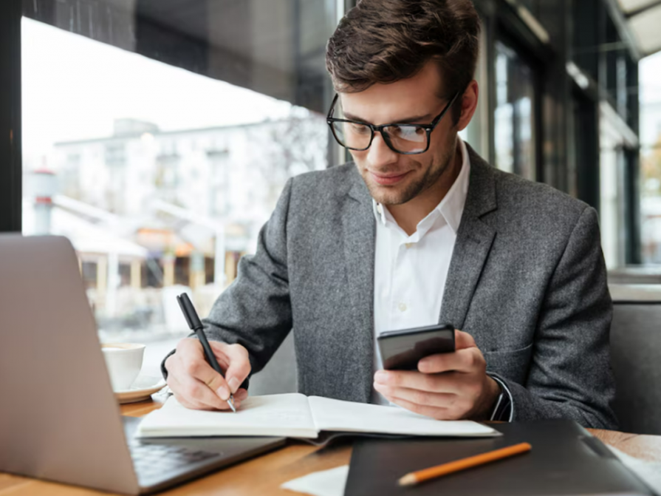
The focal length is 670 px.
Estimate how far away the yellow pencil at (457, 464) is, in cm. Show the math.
Opposite edges: (397, 483), (530, 444)
Physical size parallel to the image plane ~ 12.7 cm
Size in the image = sqrt((530 - 397)**2 + (483 - 444)**2) = 139 px
Distance from the camera = focal length * physical size / size in the image = 670 * 12.7 / 139 = 61.2 cm
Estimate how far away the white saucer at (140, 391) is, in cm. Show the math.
Opposite edges: (119, 403), (160, 376)
Physical size parallel to the image plane ~ 7.5 cm
Size in the image = sqrt((160 - 119)**2 + (403 - 376)**2) = 49 px
Distance from the camera = focal length * physical size / size in the image = 670 * 7.5 / 49 = 102.6 cm
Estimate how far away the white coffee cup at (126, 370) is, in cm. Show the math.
Opposite edges: (121, 343), (121, 390)
Physical size parallel to the image plane ~ 7.3 cm
Size in the image = 390 - 343 = 47 px
Distance from the camera = focal length * physical size / size in the image = 670 * 7.3 / 47 = 104.1 cm
